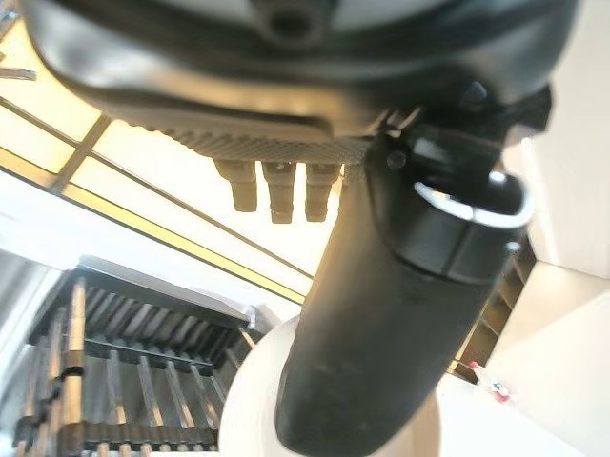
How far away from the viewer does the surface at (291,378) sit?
0.090 m.

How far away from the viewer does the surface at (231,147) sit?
0.071 m.

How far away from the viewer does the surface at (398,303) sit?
0.062 m.

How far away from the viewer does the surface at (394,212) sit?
0.059 m.

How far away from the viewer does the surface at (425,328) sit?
0.065 m.

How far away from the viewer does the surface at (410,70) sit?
0.054 m.

